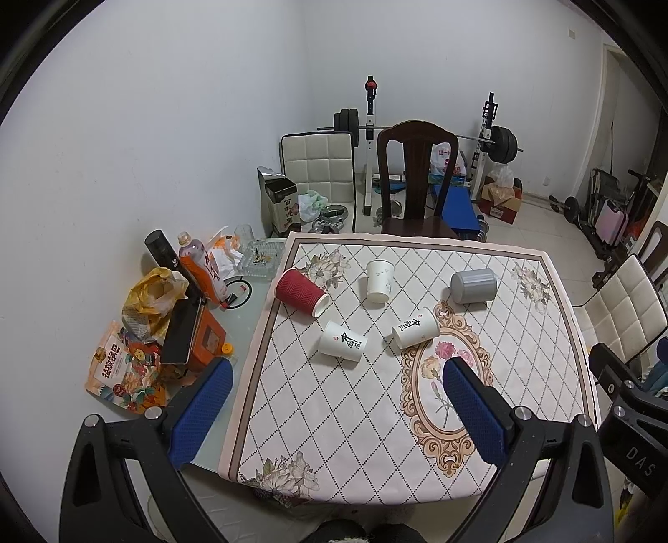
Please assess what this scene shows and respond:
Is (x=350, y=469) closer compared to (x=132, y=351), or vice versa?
(x=350, y=469)

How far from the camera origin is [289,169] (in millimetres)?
1352

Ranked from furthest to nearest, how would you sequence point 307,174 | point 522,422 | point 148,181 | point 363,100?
1. point 363,100
2. point 307,174
3. point 148,181
4. point 522,422

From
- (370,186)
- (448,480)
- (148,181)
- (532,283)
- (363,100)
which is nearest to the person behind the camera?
(448,480)

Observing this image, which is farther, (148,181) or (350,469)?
(148,181)

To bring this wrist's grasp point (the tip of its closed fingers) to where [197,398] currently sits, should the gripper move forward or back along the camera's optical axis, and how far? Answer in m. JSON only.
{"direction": "back", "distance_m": 0.045}

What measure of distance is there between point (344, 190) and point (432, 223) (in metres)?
0.528

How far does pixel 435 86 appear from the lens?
5.106ft

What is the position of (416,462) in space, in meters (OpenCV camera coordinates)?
(0.151, 0.336, 0.376)

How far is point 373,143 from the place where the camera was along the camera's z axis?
194.9cm

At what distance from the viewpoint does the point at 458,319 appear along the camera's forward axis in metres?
0.567

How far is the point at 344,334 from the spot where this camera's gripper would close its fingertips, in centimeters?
37.8

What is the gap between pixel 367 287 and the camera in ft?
1.992

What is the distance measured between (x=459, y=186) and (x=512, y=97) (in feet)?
3.653

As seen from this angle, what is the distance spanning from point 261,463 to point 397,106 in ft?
7.851

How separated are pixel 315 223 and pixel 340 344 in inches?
36.89

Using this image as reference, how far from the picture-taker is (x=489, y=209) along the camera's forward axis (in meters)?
1.931

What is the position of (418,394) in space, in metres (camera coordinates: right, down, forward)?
(0.167, 0.226, 0.467)

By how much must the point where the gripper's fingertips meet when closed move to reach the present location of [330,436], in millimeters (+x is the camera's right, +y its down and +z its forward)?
(-11, 259, 296)

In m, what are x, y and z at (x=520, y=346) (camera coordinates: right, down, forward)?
(0.455, 0.157, 0.497)

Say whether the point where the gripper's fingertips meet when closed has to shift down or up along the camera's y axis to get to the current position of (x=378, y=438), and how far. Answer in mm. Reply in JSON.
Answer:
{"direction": "down", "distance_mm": 260}

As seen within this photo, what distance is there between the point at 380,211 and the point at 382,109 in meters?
0.926

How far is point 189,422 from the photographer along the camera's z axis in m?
0.075

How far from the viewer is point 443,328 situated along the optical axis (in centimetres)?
55.7

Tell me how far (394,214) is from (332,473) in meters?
1.709

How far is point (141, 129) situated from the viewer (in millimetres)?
393
